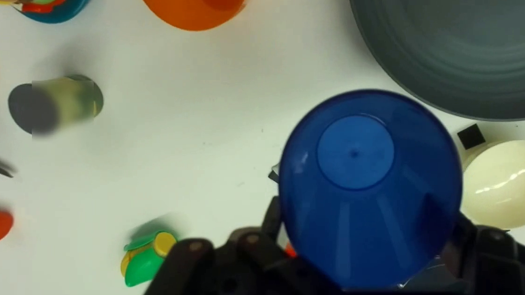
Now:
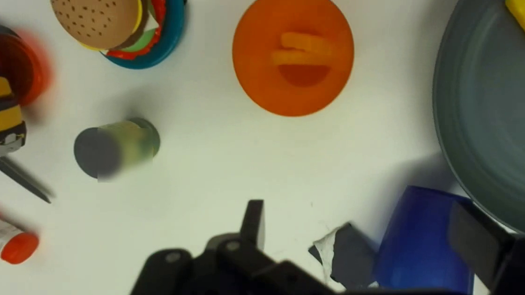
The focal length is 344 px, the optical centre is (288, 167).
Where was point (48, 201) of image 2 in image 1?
[10, 175]
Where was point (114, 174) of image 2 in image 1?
[54, 130]
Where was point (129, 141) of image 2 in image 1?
[64, 94]
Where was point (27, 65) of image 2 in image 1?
out of view
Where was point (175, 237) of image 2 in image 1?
[140, 188]
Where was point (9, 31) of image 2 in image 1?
out of view
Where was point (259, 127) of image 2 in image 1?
[194, 61]
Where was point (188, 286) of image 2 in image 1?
on the gripper
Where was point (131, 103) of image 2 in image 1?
[63, 60]
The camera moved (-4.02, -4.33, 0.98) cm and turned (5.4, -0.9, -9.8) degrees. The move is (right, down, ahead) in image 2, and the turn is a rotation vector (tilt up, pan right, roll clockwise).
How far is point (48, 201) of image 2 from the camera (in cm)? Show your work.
Same point in image 1: (10, 175)
Lens distortion: small
Without the rotation = (10, 175) rotated by (-5.4, 0.9, 9.8) degrees = (19, 161)
Shift in y = 161 - 201 = -40 px
Pixels from centre = 161 - 167 = -6 px
Depth = (focal length * move down - pixels from centre * move ahead) / shift = (344 * (-4.33) - (-6) * 0.98) / (-40) = (-1489.52 - (-5.88)) / (-40) = -1483.64 / (-40) = 37.1 cm
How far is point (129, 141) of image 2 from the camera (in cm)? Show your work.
Same point in image 1: (64, 94)
Lens distortion: small
Without the rotation = (64, 94) rotated by (-5.4, 0.9, 9.8) degrees = (88, 92)
Shift in y = 92 - 141 = -49 px
Pixels from centre = 92 - 167 = -75 px
Depth = (focal length * move down - pixels from centre * move ahead) / shift = (344 * (-4.33) - (-75) * 0.98) / (-49) = (-1489.52 - (-73.5)) / (-49) = -1416.02 / (-49) = 28.9 cm
